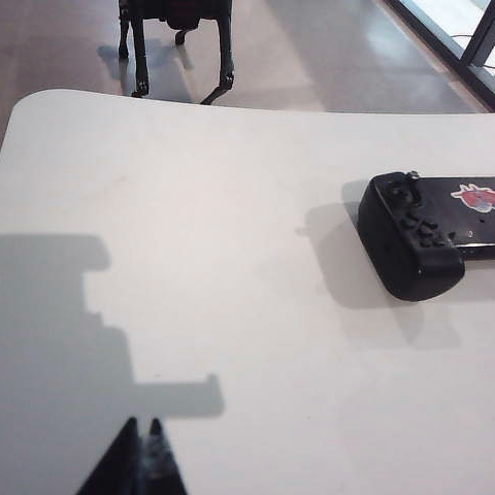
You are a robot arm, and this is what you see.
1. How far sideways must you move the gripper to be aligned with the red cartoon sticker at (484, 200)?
24.7 centimetres right
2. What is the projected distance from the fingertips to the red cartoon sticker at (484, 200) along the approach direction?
29.0 centimetres
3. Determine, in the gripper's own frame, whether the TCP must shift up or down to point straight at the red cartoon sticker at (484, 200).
down
